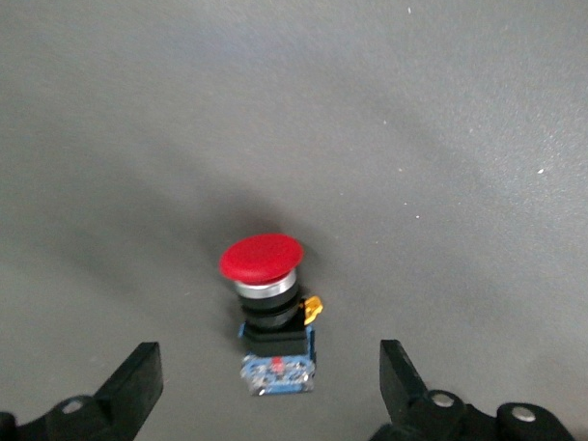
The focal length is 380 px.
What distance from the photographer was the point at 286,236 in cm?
18.4

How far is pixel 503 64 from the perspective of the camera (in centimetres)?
15.9

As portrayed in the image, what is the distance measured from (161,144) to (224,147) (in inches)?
1.20

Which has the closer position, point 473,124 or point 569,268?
point 473,124

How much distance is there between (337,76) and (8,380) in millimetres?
269

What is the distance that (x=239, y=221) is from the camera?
0.625 feet

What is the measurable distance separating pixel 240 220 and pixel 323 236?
0.043 metres

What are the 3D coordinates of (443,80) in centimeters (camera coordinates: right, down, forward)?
(6.5, -6.1, 16.3)

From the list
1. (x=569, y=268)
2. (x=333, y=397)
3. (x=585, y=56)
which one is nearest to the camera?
(x=585, y=56)

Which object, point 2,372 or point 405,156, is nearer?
point 405,156

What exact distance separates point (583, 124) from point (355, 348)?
15.6 centimetres

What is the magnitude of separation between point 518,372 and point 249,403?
0.160m

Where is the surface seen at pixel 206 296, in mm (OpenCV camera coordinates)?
(-49, 42, 206)

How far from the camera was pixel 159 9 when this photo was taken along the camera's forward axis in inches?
6.30

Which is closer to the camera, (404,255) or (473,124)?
(473,124)

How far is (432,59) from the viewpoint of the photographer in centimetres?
16.0

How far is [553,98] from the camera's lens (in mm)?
162

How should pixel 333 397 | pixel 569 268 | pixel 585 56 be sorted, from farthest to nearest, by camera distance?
1. pixel 333 397
2. pixel 569 268
3. pixel 585 56

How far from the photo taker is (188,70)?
0.168m

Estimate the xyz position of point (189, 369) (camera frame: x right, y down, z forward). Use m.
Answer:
(-0.063, 0.090, 0.224)

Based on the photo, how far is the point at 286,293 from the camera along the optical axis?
17.2 centimetres

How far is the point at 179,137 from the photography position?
178mm
